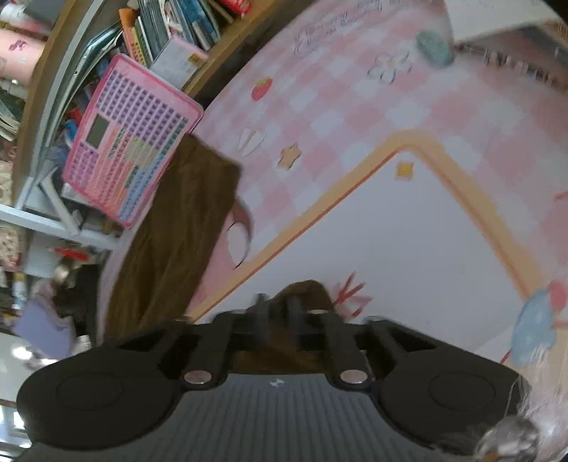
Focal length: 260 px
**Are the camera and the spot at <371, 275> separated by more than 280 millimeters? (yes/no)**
No

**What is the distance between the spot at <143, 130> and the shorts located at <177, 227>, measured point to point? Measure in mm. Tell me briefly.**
That's roughly 226 millimeters.

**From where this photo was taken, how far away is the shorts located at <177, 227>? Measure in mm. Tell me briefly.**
331 millimeters or so.

